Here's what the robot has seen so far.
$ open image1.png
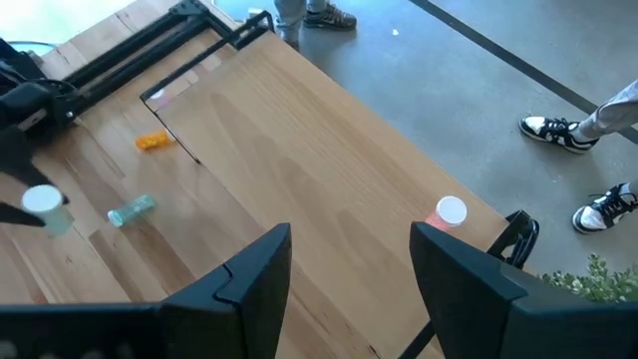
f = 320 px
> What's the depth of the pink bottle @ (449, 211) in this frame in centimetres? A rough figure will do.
roughly 29 cm
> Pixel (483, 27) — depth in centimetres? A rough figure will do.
roughly 176 cm
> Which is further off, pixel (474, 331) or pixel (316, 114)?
pixel (316, 114)
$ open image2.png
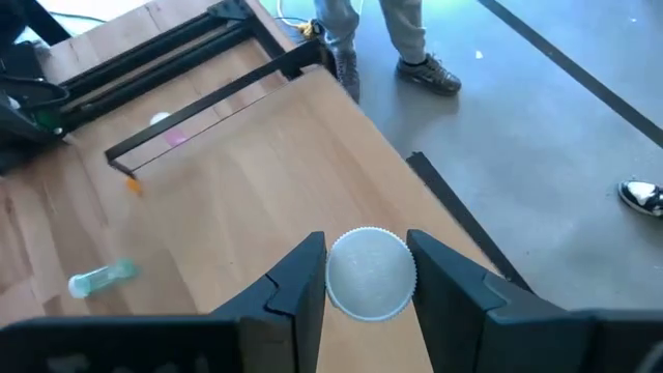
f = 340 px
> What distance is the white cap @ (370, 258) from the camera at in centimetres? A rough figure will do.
roughly 10 cm
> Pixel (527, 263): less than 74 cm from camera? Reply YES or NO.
NO
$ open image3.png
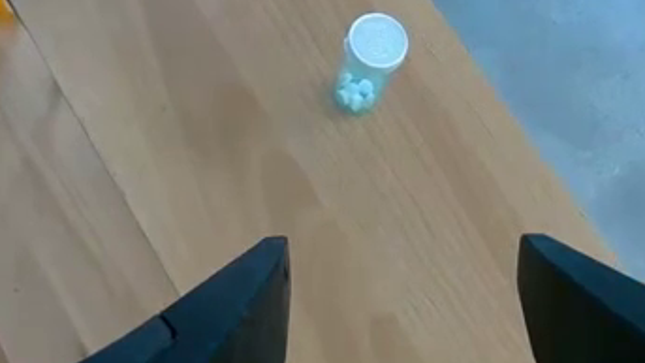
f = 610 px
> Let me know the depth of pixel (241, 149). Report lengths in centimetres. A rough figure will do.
roughly 30 cm
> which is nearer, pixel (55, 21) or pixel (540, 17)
pixel (55, 21)
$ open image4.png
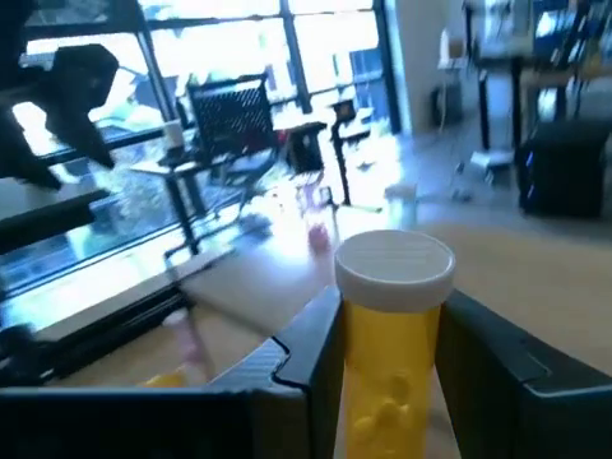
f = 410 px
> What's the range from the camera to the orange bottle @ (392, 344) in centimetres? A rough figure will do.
roughly 9 cm
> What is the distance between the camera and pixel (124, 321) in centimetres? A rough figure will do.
roughly 63 cm
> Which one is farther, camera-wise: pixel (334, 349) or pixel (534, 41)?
pixel (534, 41)
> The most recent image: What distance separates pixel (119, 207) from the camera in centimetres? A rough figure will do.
roughly 363 cm
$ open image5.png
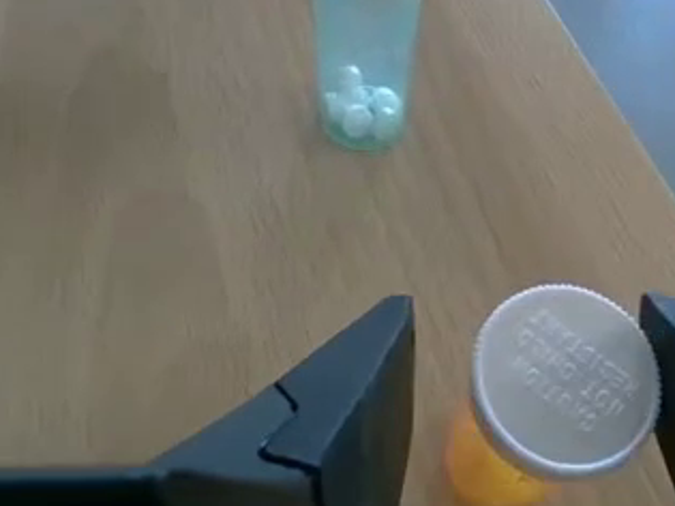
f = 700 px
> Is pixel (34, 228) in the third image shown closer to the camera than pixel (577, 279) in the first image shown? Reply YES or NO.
NO
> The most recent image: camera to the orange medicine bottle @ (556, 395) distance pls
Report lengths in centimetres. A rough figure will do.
roughly 9 cm
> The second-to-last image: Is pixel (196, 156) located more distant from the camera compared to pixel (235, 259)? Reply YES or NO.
YES
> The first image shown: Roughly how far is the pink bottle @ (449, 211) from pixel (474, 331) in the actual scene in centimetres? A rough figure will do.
roughly 23 cm
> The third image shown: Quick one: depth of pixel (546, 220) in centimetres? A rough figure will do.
roughly 32 cm
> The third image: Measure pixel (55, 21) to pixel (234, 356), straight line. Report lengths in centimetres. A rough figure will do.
roughly 29 cm
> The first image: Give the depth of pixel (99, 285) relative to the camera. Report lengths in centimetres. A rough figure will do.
roughly 47 cm
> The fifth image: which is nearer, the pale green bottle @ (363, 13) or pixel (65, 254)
the pale green bottle @ (363, 13)
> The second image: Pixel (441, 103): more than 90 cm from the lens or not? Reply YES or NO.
YES
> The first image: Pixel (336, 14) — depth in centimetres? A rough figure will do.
roughly 174 cm
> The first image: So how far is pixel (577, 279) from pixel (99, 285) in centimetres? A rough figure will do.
roughly 60 cm
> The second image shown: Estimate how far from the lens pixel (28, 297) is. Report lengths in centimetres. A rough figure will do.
roughly 39 cm
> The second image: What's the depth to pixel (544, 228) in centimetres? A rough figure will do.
roughly 125 cm
